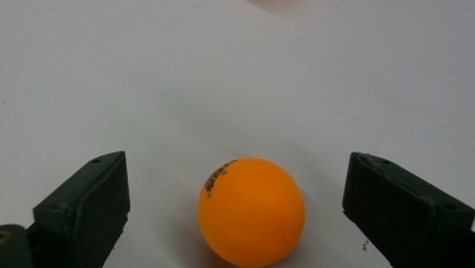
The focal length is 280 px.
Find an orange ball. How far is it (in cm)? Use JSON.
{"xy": [250, 211], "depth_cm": 8.9}
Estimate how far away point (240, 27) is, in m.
0.175
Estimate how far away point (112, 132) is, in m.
0.140
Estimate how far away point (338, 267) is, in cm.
11.8
